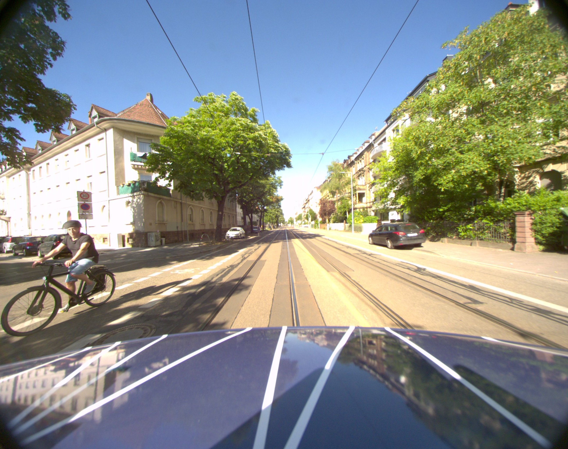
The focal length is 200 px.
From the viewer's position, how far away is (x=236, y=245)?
1778 cm

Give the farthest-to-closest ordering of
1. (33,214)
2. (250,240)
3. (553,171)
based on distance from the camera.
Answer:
1. (33,214)
2. (250,240)
3. (553,171)

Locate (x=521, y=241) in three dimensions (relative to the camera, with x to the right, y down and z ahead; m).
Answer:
(9.74, 0.62, 8.22)

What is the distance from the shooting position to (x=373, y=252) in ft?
37.8

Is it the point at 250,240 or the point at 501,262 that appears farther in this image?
the point at 250,240

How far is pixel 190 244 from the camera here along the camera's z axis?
1765 centimetres

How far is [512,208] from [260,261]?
1112 centimetres

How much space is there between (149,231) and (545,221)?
21759 mm

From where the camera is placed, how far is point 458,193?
36.5ft

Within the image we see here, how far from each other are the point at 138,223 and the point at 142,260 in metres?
5.28

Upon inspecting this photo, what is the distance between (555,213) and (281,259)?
36.9 feet

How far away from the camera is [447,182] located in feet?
34.5

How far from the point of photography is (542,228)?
791cm

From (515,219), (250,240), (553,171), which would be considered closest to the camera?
(515,219)

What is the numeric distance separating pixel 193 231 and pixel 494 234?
24226 millimetres

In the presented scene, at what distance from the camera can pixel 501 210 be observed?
28.7ft

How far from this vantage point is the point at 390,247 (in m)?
11.8

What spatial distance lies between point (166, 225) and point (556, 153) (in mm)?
24824

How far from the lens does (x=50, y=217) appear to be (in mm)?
23394

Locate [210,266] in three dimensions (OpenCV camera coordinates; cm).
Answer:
(-320, 171, 855)

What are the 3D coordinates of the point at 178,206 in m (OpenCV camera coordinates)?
(-10.34, -1.98, 19.28)

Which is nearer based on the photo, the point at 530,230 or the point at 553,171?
the point at 530,230

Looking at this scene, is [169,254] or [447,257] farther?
[169,254]
